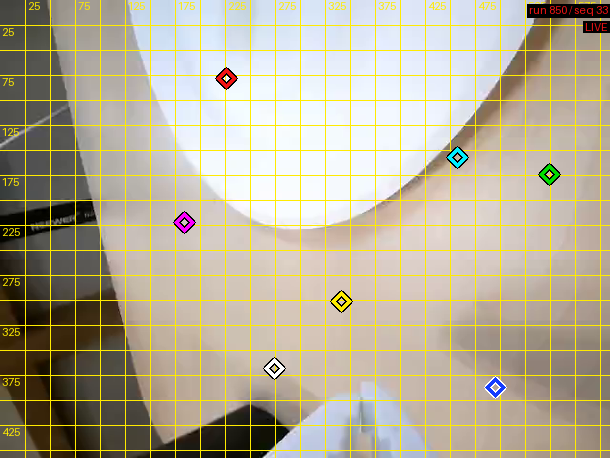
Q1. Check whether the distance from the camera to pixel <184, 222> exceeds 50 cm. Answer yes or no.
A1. No.

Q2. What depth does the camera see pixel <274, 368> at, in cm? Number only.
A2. 19.8

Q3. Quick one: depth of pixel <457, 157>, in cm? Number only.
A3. 9.8

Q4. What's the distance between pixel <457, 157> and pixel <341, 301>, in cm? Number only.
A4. 7.3

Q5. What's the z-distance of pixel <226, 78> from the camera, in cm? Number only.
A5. 14.5

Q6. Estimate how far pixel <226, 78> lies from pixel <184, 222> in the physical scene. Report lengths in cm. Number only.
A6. 9.9

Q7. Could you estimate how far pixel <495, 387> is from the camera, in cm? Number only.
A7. 11.1

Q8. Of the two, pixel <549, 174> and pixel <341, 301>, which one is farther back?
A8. pixel <341, 301>

